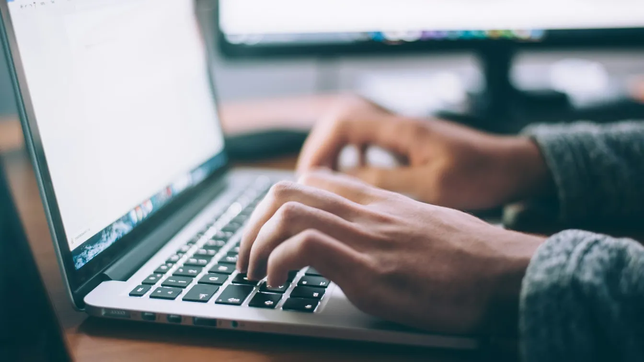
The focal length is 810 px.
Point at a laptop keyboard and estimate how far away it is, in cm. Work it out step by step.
Pixel: (220, 272)
Edge pixels: (160, 265), (328, 282)
Apparent size = √((328 - 160)² + (282 - 265)²) = 169 px
True size ≈ 8.9 cm
Depth = focal length · true size / apparent size = 810 · 8.9 / 169 = 42.7 cm
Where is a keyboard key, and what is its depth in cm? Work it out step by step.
Pixel: (234, 294)
Edge pixels: (215, 301), (253, 288)
Apparent size = √((253 - 215)² + (301 - 288)²) = 40 px
True size ≈ 2.0 cm
Depth = focal length · true size / apparent size = 810 · 2.0 / 40 = 40.5 cm
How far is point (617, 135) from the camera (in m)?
0.543
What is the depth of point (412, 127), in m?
0.558
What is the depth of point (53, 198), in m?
0.407
